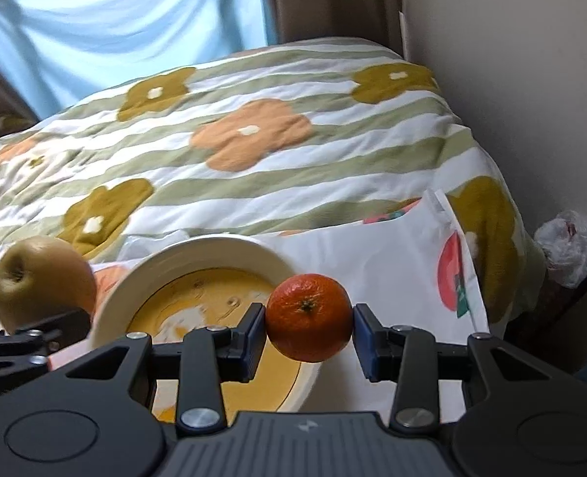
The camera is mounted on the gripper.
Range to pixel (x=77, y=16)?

about 112.7 centimeters

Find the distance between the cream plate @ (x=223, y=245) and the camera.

about 32.7 centimeters

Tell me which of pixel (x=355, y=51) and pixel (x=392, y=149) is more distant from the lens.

pixel (x=355, y=51)

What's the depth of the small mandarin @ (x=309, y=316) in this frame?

about 12.4 centimeters

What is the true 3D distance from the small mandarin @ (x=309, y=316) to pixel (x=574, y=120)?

about 73.2 centimeters

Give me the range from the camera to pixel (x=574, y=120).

about 53.6 centimeters

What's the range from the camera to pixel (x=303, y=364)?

about 25.6 centimeters

